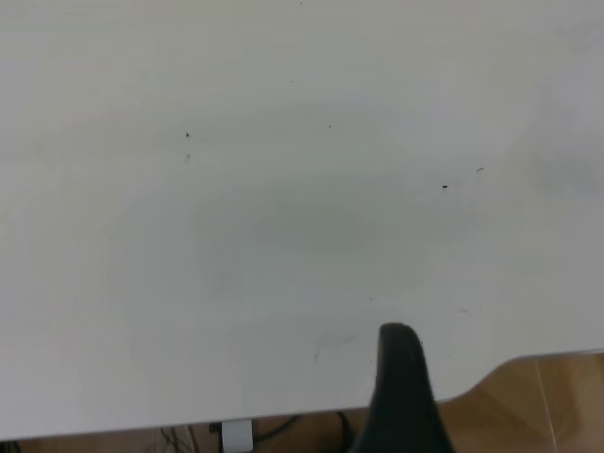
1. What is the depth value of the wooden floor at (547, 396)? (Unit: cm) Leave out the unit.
125.5
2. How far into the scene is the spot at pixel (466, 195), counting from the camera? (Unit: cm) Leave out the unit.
44.8
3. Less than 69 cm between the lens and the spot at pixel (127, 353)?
yes
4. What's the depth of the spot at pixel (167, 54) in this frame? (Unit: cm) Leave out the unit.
50.6
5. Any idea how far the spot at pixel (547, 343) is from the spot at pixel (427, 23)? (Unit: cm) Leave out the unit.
28.6
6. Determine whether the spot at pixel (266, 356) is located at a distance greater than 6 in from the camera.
yes
